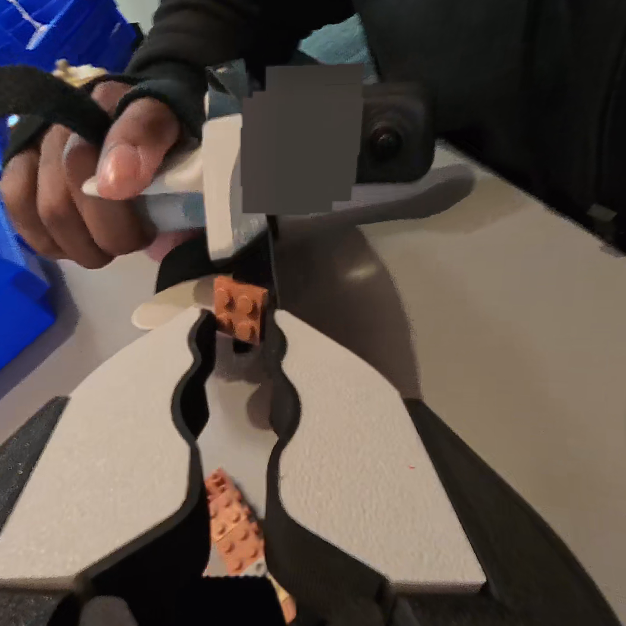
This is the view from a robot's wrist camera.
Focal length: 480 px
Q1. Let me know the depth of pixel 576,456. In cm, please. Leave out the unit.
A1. 17.7

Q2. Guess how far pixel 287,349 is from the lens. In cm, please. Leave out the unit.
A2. 10.8

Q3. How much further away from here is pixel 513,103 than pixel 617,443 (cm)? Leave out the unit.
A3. 5.2

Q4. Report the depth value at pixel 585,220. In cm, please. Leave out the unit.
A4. 23.3

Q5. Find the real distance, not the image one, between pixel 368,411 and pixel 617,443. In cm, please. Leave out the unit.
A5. 12.7

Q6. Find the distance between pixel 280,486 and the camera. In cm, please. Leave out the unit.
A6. 7.3

